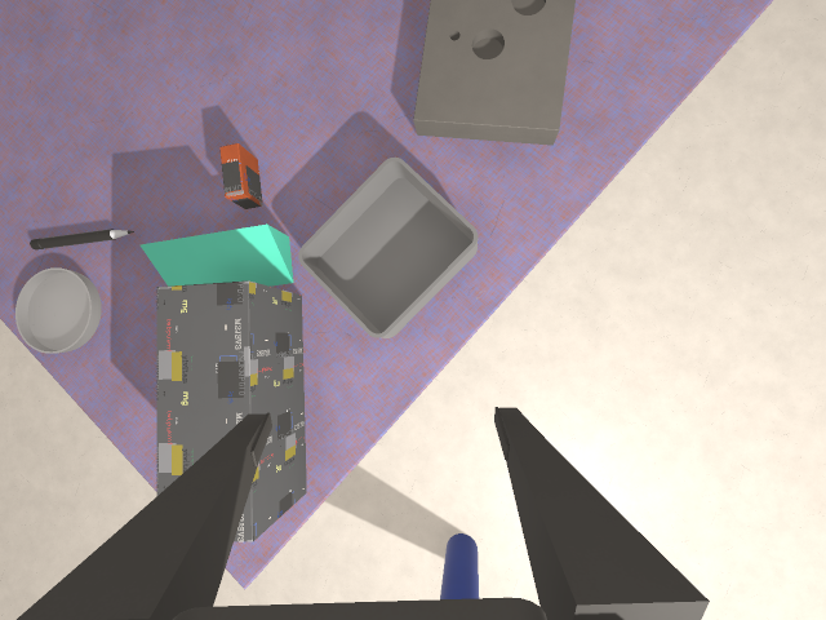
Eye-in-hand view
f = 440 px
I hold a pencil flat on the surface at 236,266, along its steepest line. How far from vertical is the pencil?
approx. 44°

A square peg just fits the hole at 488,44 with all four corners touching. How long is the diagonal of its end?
approx. 30 millimeters

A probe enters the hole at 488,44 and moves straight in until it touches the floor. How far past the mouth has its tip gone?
approx. 12 millimeters

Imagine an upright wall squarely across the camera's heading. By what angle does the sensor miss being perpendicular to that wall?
approx. 9°

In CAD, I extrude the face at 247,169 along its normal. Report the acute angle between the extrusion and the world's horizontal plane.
approx. 1°

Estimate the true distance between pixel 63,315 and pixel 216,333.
approx. 263 millimeters

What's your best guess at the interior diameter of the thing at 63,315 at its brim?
approx. 87 millimeters

